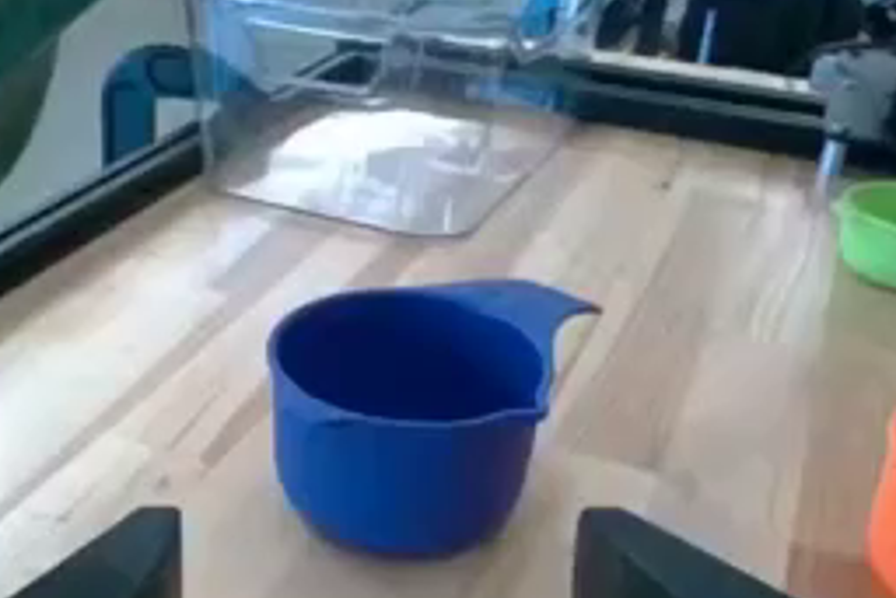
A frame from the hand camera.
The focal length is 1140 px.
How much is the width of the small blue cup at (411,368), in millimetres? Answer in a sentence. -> The real width of the small blue cup at (411,368) is roughly 76 mm.
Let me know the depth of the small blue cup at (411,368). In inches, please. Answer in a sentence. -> In camera coordinates, the small blue cup at (411,368) has a depth of 15 in.
